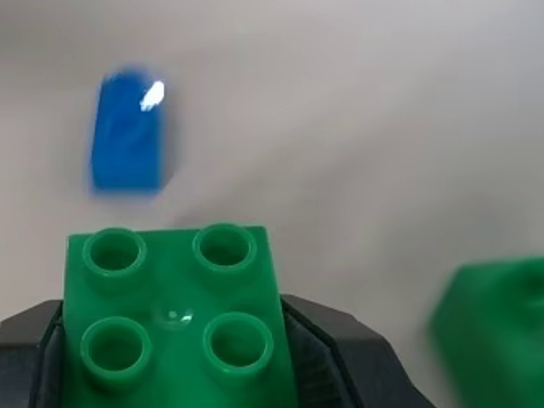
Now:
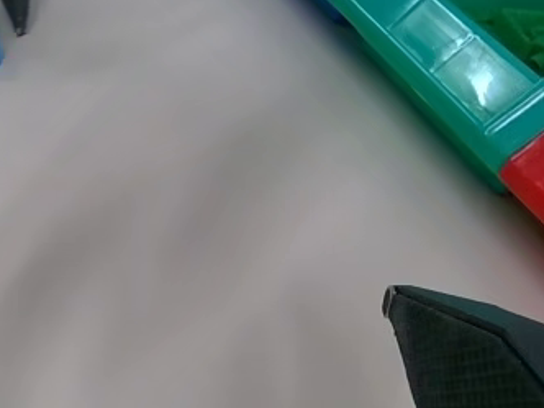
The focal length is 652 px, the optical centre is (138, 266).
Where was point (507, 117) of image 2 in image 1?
out of view
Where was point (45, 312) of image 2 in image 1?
out of view
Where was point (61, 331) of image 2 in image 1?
out of view
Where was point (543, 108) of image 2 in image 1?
out of view
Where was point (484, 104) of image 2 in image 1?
out of view
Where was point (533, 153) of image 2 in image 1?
out of view
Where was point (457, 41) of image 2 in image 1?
out of view
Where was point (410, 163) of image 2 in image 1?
out of view
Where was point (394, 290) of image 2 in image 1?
on the gripper
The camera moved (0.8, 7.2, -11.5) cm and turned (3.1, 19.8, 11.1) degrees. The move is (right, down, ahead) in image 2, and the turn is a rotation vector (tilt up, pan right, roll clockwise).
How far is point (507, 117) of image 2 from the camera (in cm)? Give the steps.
Match in image 1: out of view, so can't triangulate
Estimated depth ≈ 20.2 cm
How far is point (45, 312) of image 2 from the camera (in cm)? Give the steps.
Match in image 1: out of view, so can't triangulate
Estimated depth ≈ 18.3 cm
